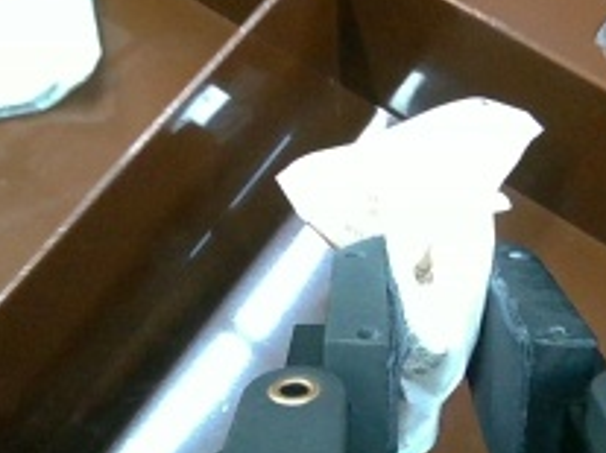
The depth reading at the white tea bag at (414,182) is 0.094 meters.
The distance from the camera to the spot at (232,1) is 0.169 meters.
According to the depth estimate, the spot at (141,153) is 0.113 meters from the camera.
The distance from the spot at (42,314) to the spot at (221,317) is 0.043 meters.
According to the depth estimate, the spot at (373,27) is 0.139 meters from the camera.
